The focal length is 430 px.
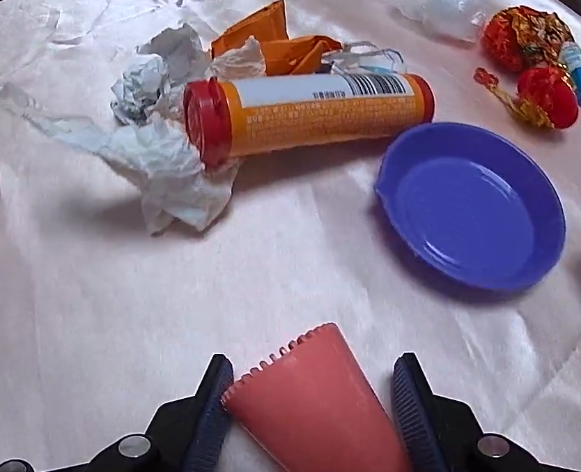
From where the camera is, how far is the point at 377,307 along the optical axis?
0.141 m

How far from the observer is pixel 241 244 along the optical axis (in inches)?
6.00

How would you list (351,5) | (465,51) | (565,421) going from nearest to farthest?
(565,421)
(465,51)
(351,5)

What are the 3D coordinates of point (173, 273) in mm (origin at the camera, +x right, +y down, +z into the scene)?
(-41, 13, 145)

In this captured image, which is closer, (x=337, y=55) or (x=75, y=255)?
(x=75, y=255)

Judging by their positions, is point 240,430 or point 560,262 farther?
point 560,262

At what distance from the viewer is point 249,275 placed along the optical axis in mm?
146

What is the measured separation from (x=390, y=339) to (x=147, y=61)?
143 mm

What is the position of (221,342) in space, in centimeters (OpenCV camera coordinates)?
(-2.2, 3.4, 13.3)

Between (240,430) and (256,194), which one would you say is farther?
(256,194)

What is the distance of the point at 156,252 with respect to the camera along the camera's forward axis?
0.490 feet

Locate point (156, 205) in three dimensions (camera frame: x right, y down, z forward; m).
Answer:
(-0.048, -0.011, 0.147)

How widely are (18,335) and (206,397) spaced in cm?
8.4

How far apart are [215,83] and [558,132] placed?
0.179 meters

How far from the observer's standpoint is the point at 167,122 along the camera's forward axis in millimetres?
138

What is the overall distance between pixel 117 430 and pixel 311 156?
4.97 inches

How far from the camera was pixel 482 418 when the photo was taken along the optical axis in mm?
120

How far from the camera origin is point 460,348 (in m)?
0.133

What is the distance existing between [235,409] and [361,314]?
0.057 metres

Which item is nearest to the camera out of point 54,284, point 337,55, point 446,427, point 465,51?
point 446,427

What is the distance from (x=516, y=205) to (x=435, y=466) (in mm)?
128

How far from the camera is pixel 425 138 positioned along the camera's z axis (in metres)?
0.169

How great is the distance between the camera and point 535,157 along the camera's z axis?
0.599 feet
